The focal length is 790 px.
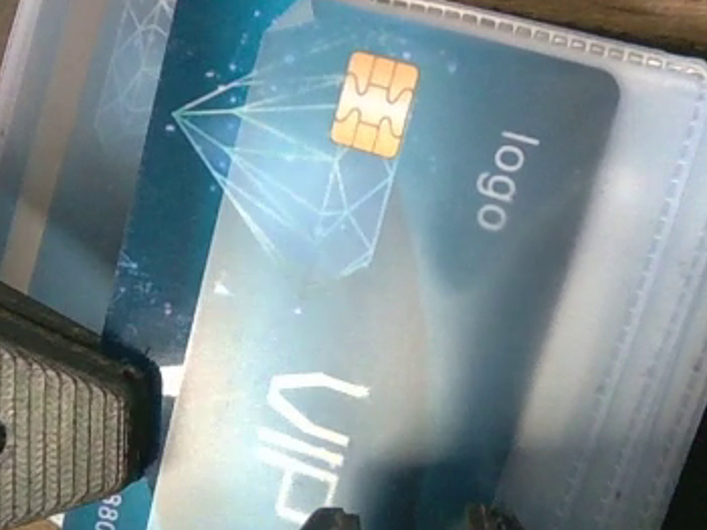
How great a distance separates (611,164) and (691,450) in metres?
0.032

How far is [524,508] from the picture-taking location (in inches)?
3.51

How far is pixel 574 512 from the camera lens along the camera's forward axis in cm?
8.5

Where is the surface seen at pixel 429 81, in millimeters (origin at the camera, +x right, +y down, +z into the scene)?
(9, -22, 94)

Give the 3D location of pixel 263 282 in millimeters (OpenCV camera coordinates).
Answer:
(-12, 2, 105)

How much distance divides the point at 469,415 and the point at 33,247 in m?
0.088

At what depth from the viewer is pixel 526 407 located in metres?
0.089

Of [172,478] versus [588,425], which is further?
[172,478]

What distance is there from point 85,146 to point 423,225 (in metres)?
0.069

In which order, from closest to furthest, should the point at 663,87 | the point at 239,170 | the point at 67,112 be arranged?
the point at 663,87, the point at 239,170, the point at 67,112

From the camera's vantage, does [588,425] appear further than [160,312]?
No

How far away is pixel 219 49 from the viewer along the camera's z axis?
0.107 meters

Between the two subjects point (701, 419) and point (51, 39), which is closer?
point (701, 419)

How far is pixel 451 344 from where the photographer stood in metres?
0.093

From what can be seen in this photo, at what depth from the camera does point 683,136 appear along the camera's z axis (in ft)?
0.263

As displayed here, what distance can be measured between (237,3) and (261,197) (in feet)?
0.086

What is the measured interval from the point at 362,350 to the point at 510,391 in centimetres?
1.9

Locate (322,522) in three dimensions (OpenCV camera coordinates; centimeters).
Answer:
(-0.3, 2.8, 8.6)

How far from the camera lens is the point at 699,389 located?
79mm

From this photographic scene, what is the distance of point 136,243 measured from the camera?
114 mm

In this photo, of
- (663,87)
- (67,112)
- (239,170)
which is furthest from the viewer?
(67,112)

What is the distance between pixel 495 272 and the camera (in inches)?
3.56

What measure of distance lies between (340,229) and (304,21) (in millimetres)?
27
